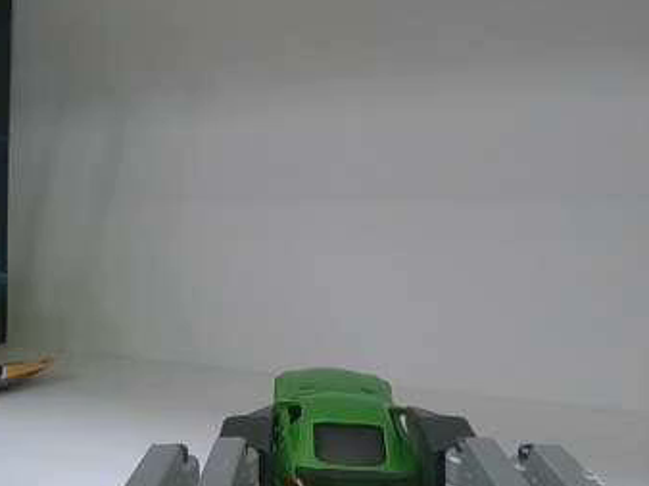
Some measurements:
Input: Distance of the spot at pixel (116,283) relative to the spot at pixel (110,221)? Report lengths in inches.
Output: 1.6
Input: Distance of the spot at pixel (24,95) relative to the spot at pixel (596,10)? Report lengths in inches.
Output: 14.5
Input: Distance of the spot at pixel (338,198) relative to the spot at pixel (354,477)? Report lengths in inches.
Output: 9.7
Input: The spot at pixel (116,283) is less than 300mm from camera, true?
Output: No.
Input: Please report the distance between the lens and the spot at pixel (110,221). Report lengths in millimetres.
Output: 484
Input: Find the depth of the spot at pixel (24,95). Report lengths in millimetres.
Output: 509
